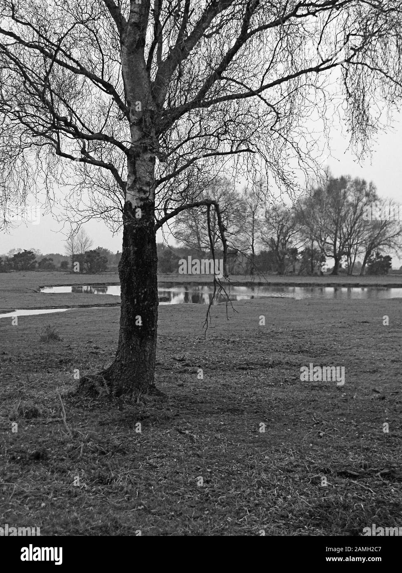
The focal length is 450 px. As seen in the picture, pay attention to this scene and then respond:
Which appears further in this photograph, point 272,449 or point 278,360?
point 278,360

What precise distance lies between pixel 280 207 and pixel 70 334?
718 centimetres

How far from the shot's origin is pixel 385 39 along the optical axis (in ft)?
20.0

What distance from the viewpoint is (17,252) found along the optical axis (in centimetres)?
6888

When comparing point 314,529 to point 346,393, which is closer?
point 314,529

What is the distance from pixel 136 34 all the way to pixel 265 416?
17.7 ft

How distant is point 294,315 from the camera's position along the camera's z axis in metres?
17.9

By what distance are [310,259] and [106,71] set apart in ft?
189

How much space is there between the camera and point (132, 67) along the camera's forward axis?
6.23m

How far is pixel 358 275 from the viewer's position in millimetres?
61188

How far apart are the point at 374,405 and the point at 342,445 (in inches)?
64.0

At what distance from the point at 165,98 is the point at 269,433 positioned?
459 cm

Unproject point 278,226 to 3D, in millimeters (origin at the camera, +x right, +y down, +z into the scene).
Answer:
(8192, -6307, 47719)

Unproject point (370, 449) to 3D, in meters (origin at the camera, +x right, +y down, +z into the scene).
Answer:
(1.87, 1.80, 4.99)

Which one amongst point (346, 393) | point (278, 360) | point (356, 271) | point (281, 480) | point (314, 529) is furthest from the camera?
point (356, 271)

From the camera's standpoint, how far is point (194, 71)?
5914mm

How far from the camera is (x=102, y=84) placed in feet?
22.3

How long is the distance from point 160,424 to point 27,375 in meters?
3.27

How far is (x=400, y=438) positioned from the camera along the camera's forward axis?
530 centimetres

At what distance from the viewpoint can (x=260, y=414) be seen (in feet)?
19.9

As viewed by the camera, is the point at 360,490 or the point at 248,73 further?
the point at 248,73

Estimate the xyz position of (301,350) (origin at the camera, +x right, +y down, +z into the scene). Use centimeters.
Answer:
(232, 148, 1052)

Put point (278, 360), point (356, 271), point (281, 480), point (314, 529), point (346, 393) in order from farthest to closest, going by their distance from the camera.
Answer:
point (356, 271) > point (278, 360) > point (346, 393) > point (281, 480) > point (314, 529)
